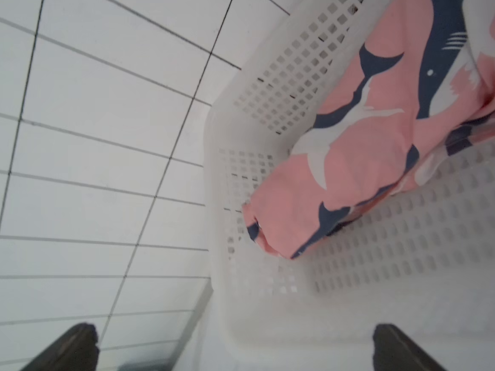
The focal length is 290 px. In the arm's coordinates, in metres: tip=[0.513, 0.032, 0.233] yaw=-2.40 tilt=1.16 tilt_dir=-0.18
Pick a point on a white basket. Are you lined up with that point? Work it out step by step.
White basket: at (235, 196)
Spot straight below the gripper: (470, 314)
Error right in the image ~ -0.182 m
Error up in the image ~ 0.112 m
Image right, in the arm's axes = (cos(yaw), sin(yaw)) = (cos(-2.40), sin(-2.40)) = (-0.737, -0.675)
Image up, in the arm's axes = (-sin(yaw), cos(yaw)) = (0.675, -0.737)
Move = error right * image right + error up * image up = -0.182 * (-0.737, -0.675) + 0.112 * (0.675, -0.737) = (0.210, 0.040) m
Goal = tip + move = (0.513, 0.032) + (0.210, 0.040) = (0.723, 0.072) m
Length of the move = sqrt(0.210**2 + 0.040**2) = 0.214 m
Lined up (within 0.02 m)? 0.214 >= 0.02, so no
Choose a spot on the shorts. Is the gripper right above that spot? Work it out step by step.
Shorts: at (388, 120)
Spot straight below the gripper: (470, 314)
Error right in the image ~ -0.003 m
Error up in the image ~ 0.130 m
Image right, in the arm's axes = (cos(yaw), sin(yaw)) = (cos(-2.40), sin(-2.40)) = (-0.737, -0.675)
Image up, in the arm's axes = (-sin(yaw), cos(yaw)) = (0.675, -0.737)
Move = error right * image right + error up * image up = -0.003 * (-0.737, -0.675) + 0.130 * (0.675, -0.737) = (0.090, -0.094) m
Goal = tip + move = (0.513, 0.032) + (0.090, -0.094) = (0.603, -0.062) m
Length of the move = sqrt(0.090**2 + (-0.094)**2) = 0.130 m
Lined up (within 0.02 m)? 0.130 >= 0.02, so no
